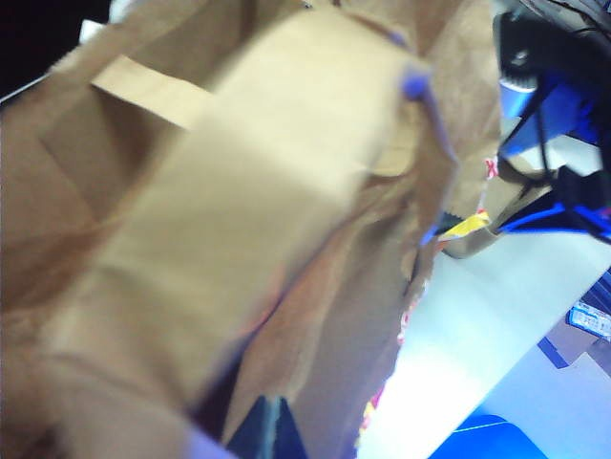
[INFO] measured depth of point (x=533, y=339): 428 mm
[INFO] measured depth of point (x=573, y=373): 1191 mm
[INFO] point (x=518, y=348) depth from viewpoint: 422 mm
